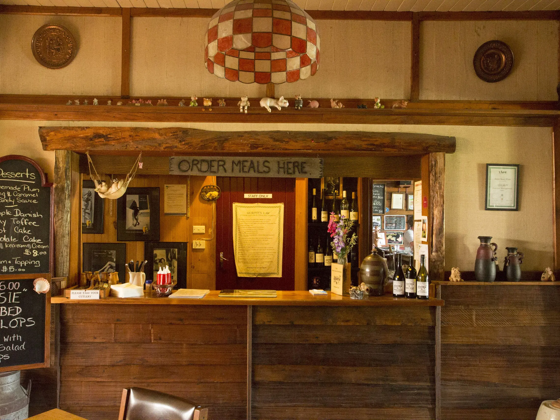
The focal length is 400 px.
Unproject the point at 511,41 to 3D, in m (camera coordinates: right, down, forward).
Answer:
(2.10, -1.53, 3.70)

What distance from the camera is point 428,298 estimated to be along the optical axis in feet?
11.1

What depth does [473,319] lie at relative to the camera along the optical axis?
3.43 meters

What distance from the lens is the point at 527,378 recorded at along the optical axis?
3.46 metres

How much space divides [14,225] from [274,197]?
9.60 feet

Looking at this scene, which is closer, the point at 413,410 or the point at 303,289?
the point at 413,410

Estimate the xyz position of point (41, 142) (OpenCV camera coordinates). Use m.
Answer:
(-2.07, -0.59, 3.43)

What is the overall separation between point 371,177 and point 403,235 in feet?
9.44

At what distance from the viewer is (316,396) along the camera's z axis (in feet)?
10.9

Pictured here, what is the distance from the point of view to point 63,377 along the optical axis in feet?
10.7

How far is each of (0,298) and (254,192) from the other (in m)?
3.00

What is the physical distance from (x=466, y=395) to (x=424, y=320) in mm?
728

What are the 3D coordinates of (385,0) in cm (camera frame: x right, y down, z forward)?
(91, -181, 350)

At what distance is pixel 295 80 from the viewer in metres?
1.77

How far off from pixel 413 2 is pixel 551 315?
2931 mm

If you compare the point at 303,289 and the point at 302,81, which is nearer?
the point at 302,81

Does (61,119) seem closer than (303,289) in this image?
Yes

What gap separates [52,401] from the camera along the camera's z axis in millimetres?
3246

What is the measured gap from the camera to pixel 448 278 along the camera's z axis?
3572 millimetres

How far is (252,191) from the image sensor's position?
17.3 feet

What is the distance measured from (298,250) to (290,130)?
2121 millimetres
